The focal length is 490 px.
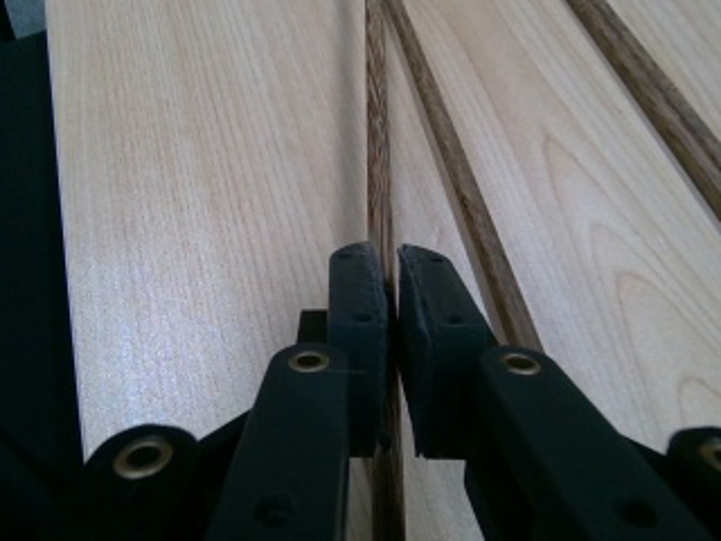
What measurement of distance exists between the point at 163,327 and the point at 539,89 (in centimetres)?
13.5

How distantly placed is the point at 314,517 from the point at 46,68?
0.170 metres

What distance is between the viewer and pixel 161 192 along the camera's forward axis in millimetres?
133

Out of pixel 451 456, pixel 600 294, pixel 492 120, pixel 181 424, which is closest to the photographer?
pixel 451 456

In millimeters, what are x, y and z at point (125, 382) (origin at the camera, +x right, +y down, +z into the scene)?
(-55, 26, 112)

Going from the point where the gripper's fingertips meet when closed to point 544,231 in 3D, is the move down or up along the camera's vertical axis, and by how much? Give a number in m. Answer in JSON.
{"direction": "up", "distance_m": 0.020}

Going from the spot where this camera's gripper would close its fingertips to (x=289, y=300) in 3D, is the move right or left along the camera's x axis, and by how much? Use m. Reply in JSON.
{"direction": "left", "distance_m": 0.023}

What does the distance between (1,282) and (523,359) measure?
13.3 cm

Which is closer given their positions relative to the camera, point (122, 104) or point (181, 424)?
point (181, 424)

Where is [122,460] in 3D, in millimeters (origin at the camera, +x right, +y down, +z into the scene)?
(-29, 23, 58)

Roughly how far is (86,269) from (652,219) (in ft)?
0.508

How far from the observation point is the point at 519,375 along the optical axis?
0.070 metres

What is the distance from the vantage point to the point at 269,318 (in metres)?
0.121

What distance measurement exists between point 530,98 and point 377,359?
117 millimetres

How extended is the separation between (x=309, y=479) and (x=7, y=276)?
0.393 ft

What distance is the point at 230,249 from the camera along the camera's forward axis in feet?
0.420

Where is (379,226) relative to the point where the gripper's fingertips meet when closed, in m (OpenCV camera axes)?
(0.000, -0.021, 0.021)

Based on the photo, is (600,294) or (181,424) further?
(600,294)

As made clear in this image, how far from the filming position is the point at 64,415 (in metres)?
0.115

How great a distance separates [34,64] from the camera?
0.515 feet

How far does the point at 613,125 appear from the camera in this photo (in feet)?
0.510

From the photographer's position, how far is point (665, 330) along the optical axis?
12.7 centimetres

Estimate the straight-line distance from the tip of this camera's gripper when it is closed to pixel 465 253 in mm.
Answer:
33

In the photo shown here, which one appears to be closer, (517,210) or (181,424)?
(181,424)

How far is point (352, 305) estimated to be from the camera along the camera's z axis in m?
0.082

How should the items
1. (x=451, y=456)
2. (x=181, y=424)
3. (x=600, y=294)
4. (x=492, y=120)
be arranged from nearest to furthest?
1. (x=451, y=456)
2. (x=181, y=424)
3. (x=600, y=294)
4. (x=492, y=120)

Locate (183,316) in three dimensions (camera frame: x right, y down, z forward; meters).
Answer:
(-0.044, 0.011, 0.119)
